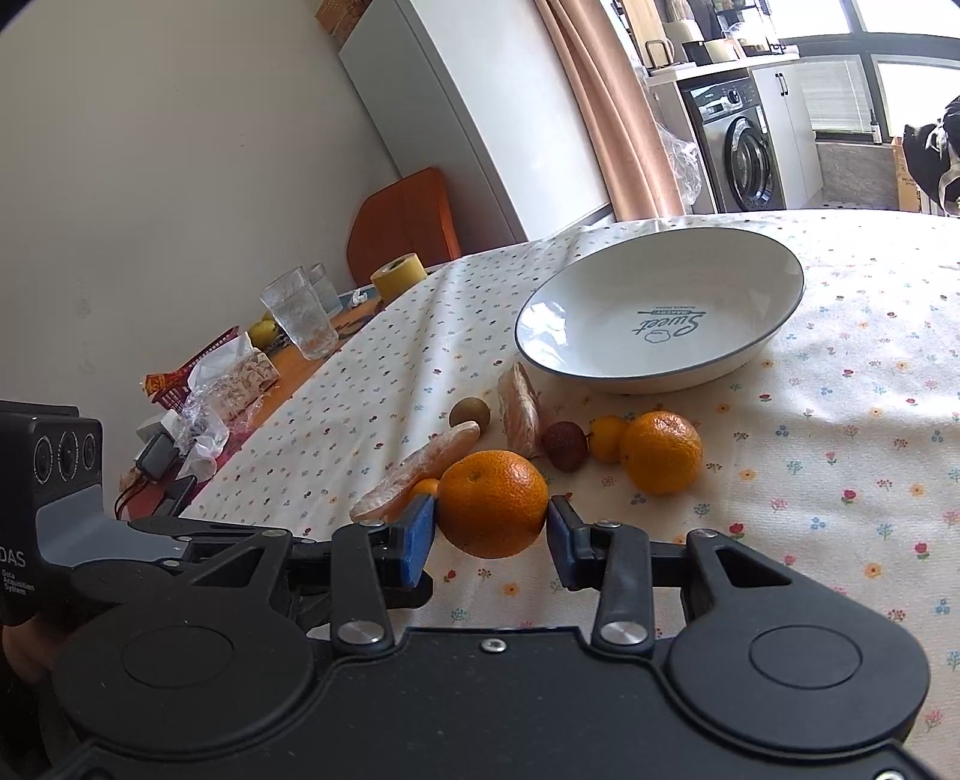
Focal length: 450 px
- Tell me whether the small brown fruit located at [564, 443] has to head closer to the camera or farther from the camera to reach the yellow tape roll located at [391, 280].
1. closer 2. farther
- 2
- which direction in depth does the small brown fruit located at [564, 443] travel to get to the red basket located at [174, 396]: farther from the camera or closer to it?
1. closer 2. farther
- 2
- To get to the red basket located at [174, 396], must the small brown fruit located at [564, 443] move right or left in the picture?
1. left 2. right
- 1
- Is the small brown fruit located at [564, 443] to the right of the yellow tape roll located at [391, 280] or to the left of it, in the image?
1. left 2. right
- 2
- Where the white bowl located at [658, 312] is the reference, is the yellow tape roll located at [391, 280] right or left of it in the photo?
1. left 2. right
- 1
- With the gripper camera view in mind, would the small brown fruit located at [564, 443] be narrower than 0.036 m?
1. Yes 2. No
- 1
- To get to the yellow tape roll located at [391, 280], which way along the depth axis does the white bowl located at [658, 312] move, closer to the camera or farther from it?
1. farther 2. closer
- 1
